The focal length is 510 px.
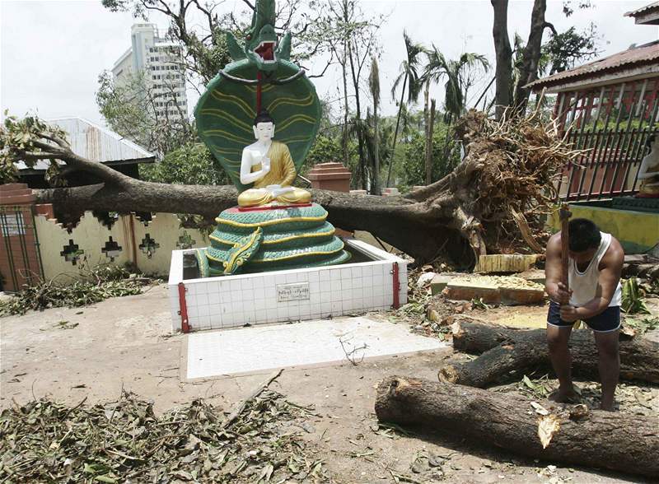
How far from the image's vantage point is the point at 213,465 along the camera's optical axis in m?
3.41

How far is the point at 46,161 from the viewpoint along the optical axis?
1223cm

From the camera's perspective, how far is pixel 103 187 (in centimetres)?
1031

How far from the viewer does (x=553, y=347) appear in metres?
3.77

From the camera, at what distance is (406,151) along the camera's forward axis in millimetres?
25750

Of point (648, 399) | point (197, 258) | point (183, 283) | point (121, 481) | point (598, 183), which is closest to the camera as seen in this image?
point (121, 481)

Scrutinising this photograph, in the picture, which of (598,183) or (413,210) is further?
(598,183)

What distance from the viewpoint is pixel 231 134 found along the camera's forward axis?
8.16m

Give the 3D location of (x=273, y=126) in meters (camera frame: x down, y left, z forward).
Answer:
(-1.73, 0.84, 7.56)

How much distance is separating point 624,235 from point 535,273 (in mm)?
2736

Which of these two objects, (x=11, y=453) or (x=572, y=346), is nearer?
(x=11, y=453)

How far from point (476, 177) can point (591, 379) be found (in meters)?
4.22

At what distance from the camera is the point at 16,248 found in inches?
362

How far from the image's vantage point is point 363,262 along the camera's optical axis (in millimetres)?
7039

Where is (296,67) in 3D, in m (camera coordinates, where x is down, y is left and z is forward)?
(-2.65, 0.50, 7.67)

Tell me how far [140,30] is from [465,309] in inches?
1566

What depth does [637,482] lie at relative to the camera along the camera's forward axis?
10.2 ft

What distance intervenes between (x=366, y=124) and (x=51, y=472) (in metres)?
21.5

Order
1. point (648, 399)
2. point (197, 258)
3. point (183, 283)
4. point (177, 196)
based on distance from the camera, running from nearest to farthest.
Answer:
point (648, 399)
point (183, 283)
point (197, 258)
point (177, 196)

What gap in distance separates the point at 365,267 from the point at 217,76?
11.8ft

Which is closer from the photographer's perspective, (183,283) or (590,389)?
(590,389)

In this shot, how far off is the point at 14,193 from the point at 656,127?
42.2ft

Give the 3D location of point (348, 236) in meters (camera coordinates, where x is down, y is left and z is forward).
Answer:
(-0.11, -0.38, 10.48)
